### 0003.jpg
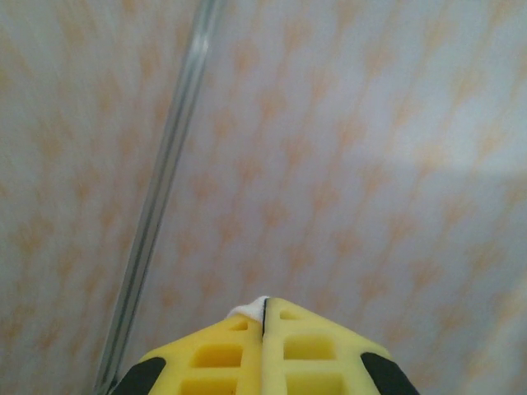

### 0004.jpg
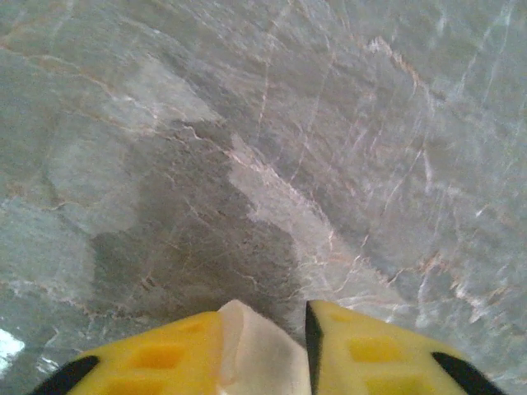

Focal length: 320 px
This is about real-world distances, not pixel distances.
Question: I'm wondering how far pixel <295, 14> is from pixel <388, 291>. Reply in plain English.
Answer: Between pixel <388, 291> and pixel <295, 14>, the distance is 9.9 centimetres.

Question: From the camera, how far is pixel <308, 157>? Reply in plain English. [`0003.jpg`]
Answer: The depth of pixel <308, 157> is 57.1 centimetres.

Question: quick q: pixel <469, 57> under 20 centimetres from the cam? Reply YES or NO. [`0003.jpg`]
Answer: NO.

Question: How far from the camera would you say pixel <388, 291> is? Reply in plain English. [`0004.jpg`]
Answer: The estimated depth of pixel <388, 291> from the camera is 11.7 centimetres.

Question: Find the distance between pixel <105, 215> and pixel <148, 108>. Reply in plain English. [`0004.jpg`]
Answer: Measured in 3D, the distance from pixel <105, 215> to pixel <148, 108> is 3.3 centimetres.

